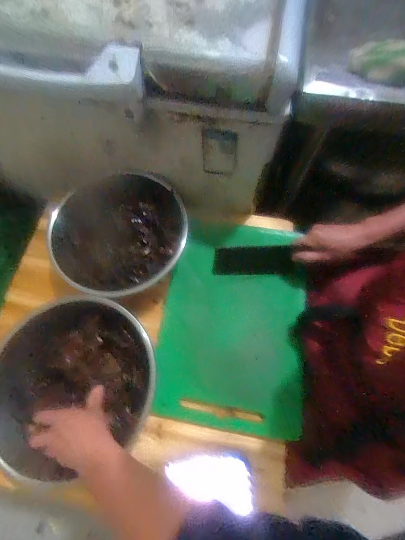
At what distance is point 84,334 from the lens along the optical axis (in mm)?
506

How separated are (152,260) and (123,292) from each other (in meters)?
0.093

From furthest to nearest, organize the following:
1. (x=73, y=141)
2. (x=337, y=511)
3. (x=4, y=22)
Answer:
(x=73, y=141), (x=337, y=511), (x=4, y=22)

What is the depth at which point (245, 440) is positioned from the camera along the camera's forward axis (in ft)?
1.626

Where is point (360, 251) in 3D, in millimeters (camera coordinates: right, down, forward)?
(302, -35, 457)

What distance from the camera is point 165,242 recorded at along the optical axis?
53.2 centimetres

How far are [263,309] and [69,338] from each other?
1.386 feet

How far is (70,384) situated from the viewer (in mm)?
481

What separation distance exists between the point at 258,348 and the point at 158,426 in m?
0.267

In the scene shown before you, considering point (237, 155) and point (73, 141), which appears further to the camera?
point (73, 141)

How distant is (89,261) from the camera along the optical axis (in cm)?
50.0

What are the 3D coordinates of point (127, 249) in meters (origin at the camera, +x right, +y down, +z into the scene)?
(-0.160, -0.044, 0.509)

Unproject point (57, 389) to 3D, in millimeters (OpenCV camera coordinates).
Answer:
(-284, 235, 471)

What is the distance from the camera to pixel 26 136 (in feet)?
1.854

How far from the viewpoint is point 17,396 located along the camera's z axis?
0.447 meters

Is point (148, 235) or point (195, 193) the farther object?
point (195, 193)

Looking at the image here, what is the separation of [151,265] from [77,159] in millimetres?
368

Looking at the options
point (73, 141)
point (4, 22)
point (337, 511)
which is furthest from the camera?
point (73, 141)

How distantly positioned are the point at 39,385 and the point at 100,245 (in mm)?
297

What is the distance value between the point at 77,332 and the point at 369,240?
1.991ft

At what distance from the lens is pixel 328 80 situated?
0.423 m

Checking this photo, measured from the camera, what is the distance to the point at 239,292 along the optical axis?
1.862ft
